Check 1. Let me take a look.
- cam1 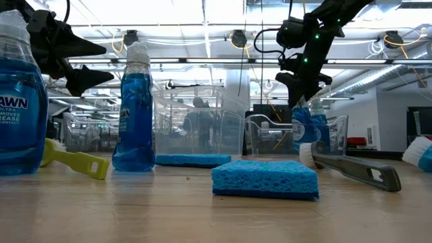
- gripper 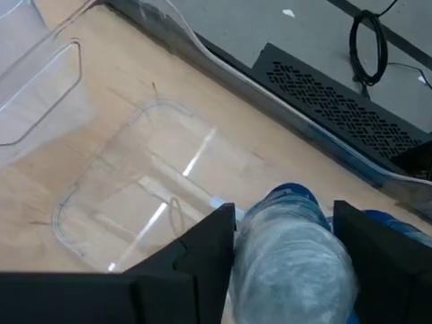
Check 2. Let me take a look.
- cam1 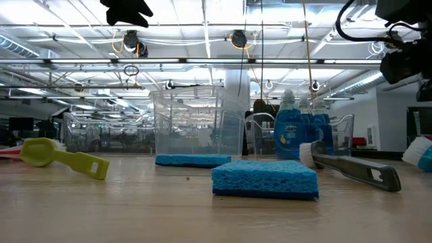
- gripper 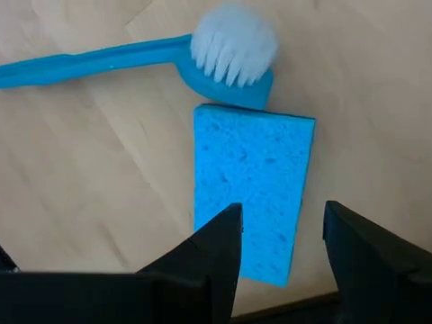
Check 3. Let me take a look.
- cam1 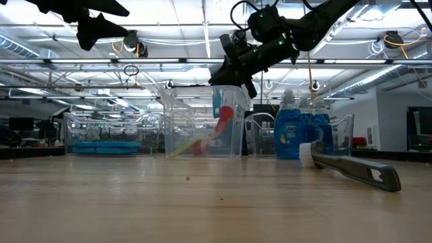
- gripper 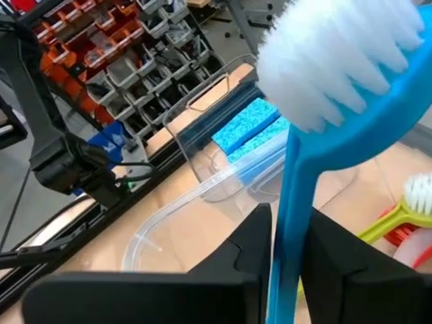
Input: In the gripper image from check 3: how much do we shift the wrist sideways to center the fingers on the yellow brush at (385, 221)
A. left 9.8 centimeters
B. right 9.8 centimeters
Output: B. right 9.8 centimeters
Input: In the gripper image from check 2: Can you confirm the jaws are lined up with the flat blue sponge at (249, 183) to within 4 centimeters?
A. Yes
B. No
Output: A. Yes
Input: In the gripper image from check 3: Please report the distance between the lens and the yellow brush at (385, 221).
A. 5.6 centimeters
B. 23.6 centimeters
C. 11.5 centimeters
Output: B. 23.6 centimeters
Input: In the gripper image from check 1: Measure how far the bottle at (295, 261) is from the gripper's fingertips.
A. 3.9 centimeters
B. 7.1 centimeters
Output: A. 3.9 centimeters
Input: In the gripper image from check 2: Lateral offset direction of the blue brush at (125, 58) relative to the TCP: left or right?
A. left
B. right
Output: A. left
